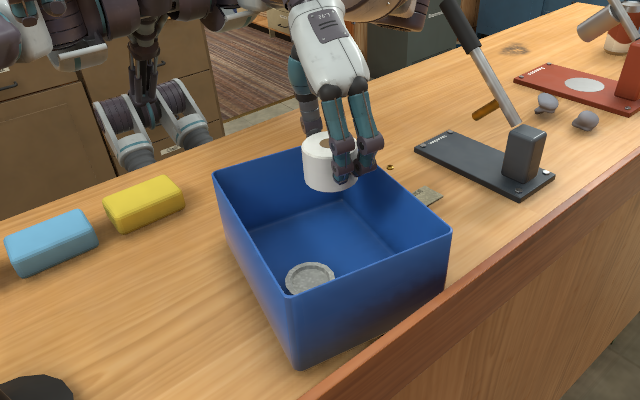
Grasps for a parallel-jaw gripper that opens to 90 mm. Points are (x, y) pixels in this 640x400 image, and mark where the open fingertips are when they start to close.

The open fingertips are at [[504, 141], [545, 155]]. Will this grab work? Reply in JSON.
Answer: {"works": true}

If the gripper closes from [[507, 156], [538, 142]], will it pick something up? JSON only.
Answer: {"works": false, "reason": "off_balance"}

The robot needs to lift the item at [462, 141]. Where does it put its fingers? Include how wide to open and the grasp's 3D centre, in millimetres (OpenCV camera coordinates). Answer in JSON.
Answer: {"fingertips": [[502, 141], [545, 157]], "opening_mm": 72, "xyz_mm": [318, -80, 739]}

